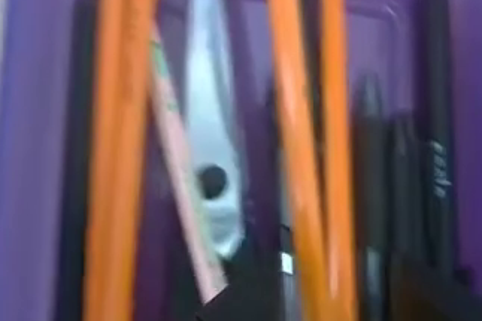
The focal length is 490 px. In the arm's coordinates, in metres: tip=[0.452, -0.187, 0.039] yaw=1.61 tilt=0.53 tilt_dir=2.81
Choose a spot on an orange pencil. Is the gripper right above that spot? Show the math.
Orange pencil: pixel (297, 217)
Where the gripper would land: (319, 268)
Gap right in the image ≈ -0.006 m
Gap up in the image ≈ 0.013 m
Image right, in the arm's axes = (cos(yaw), sin(yaw)) = (cos(1.61), sin(1.61)) = (-0.039, 0.999)
Image up, in the arm's axes = (-sin(yaw), cos(yaw)) = (-0.999, -0.039)
Move = gap right × image right + gap up × image up = -0.006 × (-0.039, 0.999) + 0.013 × (-0.999, -0.039) = (-0.013, -0.007) m
Goal = tip + move = (0.452, -0.187) + (-0.013, -0.007) = (0.439, -0.194) m
Distance to move = √((-0.013)² + (-0.007)²) = 0.015 m
Lined up (within 0.02 m)? 0.015 < 0.02, so yes
